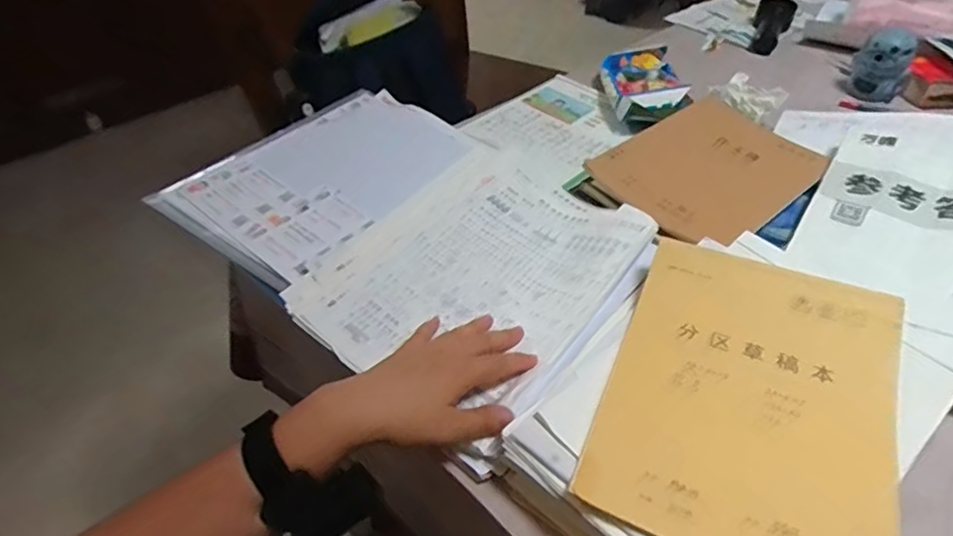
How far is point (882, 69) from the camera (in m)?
0.779
